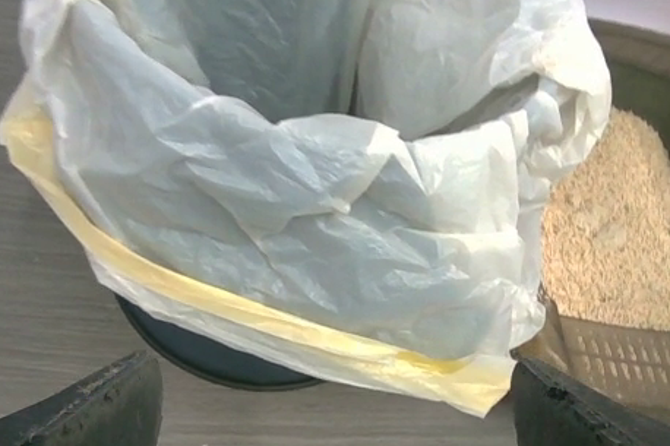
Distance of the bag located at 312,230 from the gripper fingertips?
about 4.0 inches
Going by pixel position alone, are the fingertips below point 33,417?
no
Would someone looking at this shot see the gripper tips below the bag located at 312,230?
yes
